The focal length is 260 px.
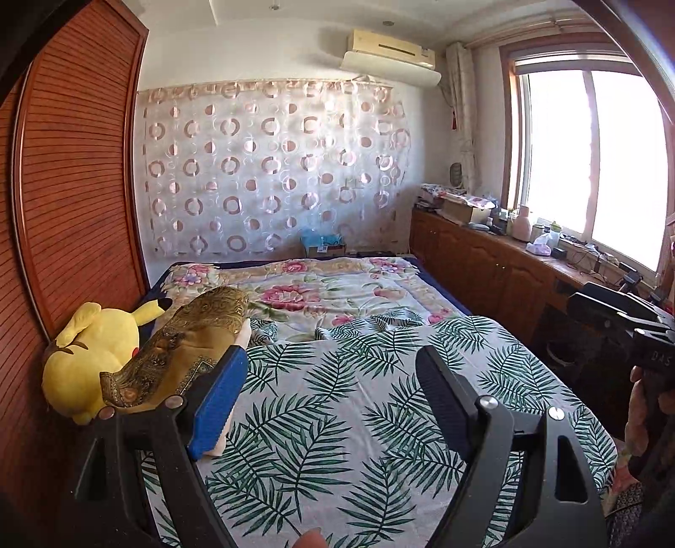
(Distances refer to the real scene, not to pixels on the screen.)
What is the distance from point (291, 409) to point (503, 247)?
1.52 m

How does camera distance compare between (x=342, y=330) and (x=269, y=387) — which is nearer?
(x=269, y=387)

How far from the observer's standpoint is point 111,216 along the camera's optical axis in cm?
73.5

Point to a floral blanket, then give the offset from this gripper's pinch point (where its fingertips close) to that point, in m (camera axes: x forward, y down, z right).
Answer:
(320, 290), offset (1.063, -0.006, -0.048)

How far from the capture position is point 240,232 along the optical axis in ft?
6.32

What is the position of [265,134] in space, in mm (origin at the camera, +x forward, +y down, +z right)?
(1659, -1105, -483)

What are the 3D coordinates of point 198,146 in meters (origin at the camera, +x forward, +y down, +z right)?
(1.559, -1.018, -0.981)

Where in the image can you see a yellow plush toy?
[93,350]

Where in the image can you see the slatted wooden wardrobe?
(76, 189)

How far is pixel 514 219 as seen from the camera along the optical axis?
4.690 ft

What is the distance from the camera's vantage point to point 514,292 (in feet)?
4.08

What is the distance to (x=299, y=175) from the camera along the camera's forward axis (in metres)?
1.86

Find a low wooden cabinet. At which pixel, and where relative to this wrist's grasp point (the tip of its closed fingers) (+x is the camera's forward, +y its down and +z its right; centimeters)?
[484,261], offset (133.2, -17.8, 98.4)

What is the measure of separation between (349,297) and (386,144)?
1455 mm

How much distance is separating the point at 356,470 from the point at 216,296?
318mm

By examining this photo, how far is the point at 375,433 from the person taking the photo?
0.27 metres

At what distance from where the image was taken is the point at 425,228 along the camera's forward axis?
2.07 m

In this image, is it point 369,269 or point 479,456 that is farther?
point 369,269

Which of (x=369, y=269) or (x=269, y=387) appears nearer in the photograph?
(x=269, y=387)

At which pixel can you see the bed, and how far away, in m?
[337,421], 0.290 m

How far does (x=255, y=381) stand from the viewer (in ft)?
1.13

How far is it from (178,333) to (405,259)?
59.74 inches
